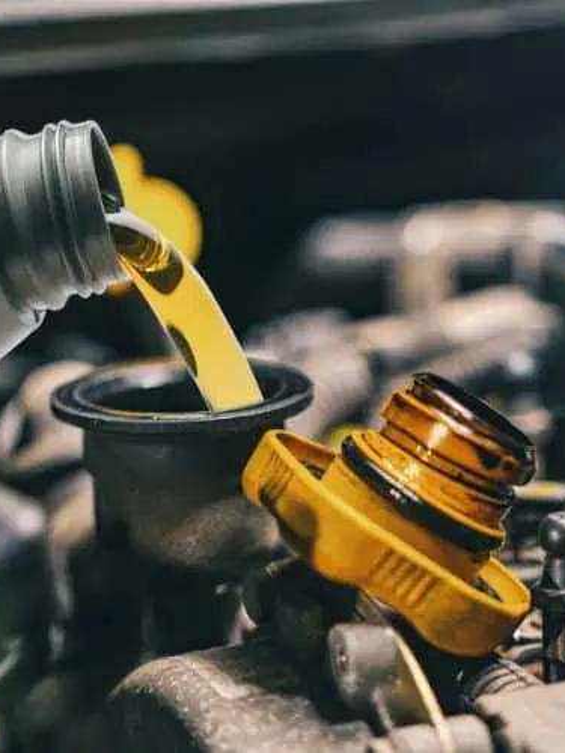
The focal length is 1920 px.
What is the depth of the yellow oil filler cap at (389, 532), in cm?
40.4
